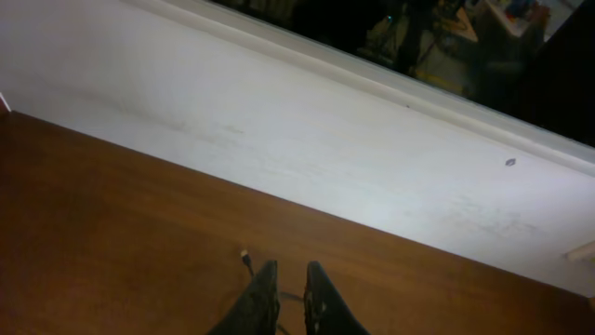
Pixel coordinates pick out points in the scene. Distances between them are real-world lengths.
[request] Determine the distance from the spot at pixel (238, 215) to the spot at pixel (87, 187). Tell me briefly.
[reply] 32.7 centimetres or so.
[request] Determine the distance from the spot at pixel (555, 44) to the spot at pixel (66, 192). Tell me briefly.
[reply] 102.1 centimetres or so.
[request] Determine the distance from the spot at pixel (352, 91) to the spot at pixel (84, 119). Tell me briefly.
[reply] 61.3 centimetres or so.
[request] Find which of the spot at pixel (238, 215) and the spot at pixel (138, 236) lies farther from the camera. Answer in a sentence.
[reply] That would be the spot at pixel (238, 215).
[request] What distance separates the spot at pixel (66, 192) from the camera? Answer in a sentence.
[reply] That's 62.2 centimetres.
